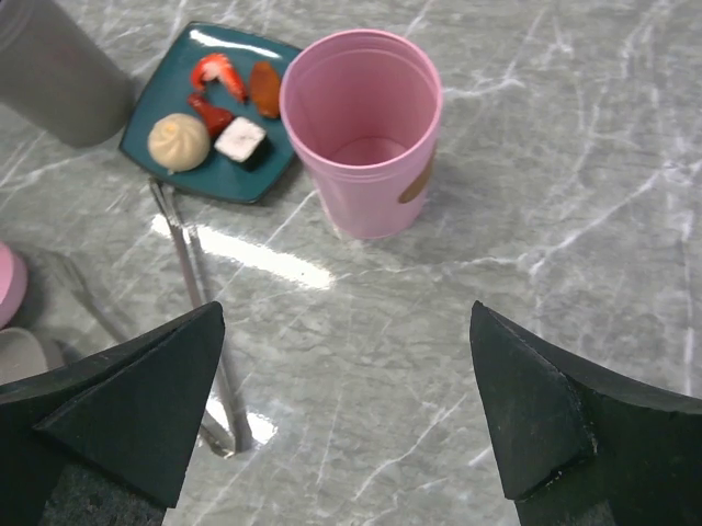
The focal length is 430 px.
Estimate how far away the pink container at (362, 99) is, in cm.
36.1
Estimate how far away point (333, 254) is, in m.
0.418
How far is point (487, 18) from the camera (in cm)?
46.3
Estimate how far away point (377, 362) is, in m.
0.392
